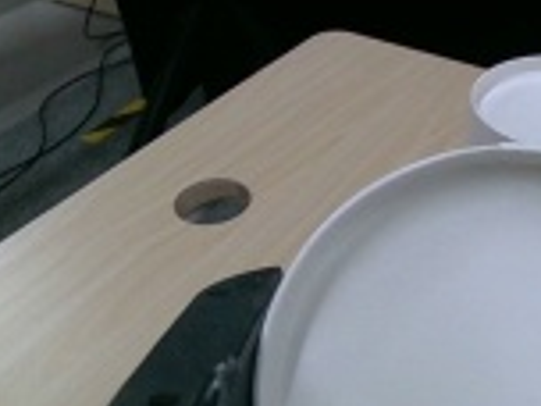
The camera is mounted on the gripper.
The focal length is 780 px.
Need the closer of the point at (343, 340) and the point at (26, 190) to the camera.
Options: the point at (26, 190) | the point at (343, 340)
the point at (343, 340)
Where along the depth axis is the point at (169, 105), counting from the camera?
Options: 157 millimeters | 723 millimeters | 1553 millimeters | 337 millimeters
1553 millimeters
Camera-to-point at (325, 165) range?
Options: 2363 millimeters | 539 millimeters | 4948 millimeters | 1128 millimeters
539 millimeters
